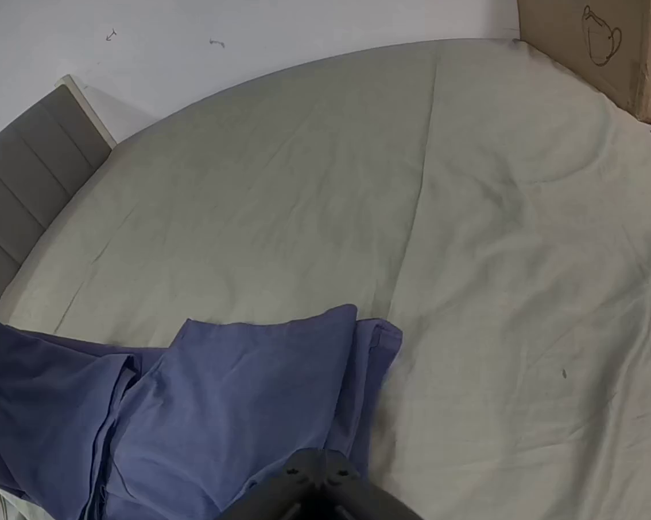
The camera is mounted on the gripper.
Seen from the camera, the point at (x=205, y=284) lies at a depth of three hundred twenty-one millimetres.
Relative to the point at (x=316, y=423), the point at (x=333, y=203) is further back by one hundred seventy millimetres.
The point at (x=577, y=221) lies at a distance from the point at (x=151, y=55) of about one thousand two hundred thirty-three millimetres.
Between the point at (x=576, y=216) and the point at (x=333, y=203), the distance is two hundred forty-nine millimetres.
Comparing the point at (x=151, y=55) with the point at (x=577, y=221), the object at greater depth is the point at (x=151, y=55).
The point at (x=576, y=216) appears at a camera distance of two hundred fifty-four millimetres.
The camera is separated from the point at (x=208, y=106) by eight hundred seventy-three millimetres.
